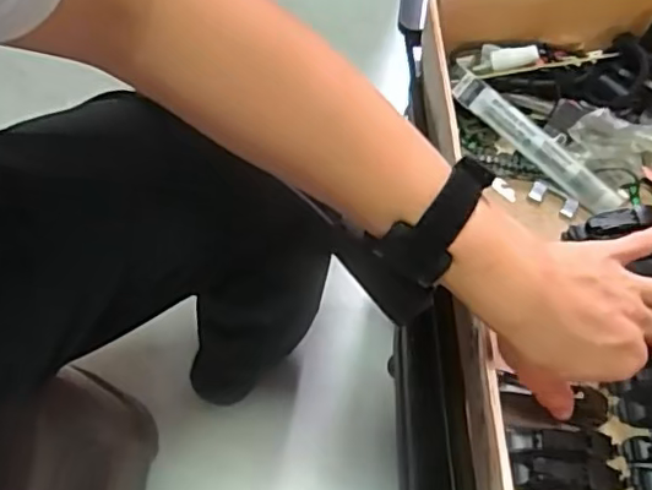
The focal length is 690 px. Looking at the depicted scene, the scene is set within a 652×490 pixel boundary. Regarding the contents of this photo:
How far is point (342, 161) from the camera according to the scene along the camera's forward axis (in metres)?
0.332

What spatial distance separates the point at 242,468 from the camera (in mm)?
888

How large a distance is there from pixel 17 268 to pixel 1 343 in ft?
0.164

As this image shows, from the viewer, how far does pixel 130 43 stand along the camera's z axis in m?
0.316

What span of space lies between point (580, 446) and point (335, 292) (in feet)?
1.830

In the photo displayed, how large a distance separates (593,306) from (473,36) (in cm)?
32.2

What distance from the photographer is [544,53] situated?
59.3 cm

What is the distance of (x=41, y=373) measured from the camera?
18.15 inches

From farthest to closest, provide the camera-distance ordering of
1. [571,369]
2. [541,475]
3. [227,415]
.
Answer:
[227,415], [541,475], [571,369]

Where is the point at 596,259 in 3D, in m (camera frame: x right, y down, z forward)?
(0.158, 0.008, 0.404)

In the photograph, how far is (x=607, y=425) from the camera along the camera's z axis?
1.560 ft

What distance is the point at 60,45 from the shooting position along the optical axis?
32.3 centimetres

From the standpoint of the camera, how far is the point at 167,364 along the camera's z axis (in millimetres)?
942

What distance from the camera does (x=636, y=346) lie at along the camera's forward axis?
1.296 ft

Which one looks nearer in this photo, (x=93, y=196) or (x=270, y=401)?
(x=93, y=196)

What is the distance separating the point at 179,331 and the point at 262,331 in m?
0.259

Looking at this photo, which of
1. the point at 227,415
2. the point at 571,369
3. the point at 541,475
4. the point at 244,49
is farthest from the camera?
the point at 227,415

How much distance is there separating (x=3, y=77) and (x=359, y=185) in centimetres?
122.5

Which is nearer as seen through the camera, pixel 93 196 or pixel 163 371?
pixel 93 196

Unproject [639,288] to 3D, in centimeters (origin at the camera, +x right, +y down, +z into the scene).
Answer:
(18.5, 2.6, 40.9)

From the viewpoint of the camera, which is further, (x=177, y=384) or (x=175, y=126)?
(x=177, y=384)

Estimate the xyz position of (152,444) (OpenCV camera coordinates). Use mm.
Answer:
(-227, 261, 909)

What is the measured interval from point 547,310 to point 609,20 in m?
0.354
